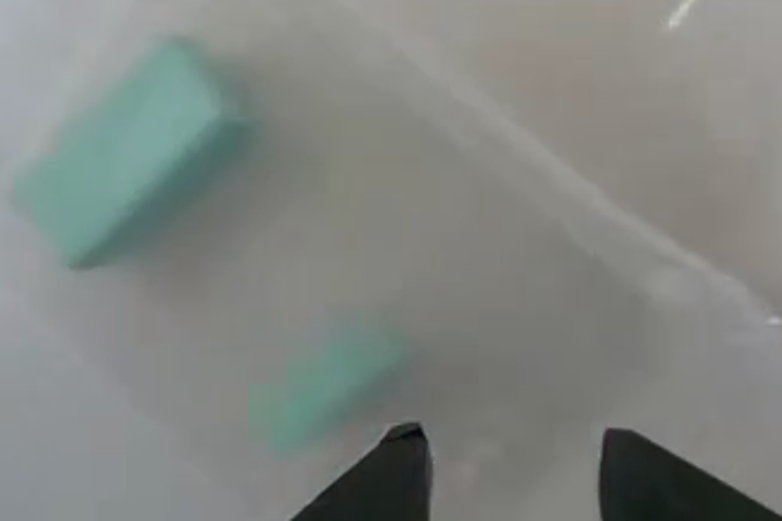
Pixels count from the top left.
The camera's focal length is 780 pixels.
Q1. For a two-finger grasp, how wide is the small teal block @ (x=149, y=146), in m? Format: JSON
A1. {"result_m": 0.033}

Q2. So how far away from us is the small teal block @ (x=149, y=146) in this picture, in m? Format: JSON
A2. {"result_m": 0.200}

